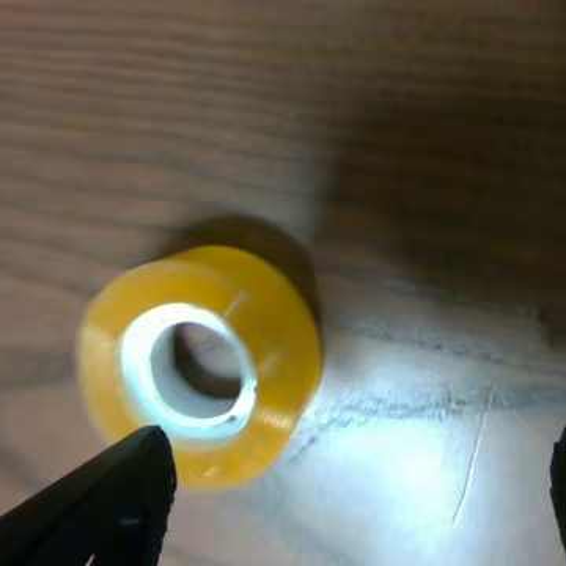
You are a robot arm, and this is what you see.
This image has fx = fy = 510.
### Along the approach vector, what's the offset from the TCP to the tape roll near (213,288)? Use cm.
Roughly 3.0 cm

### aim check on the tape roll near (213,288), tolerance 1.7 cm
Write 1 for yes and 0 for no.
0

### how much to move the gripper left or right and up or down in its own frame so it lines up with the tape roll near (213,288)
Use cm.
3.2 cm left, then 2.3 cm up

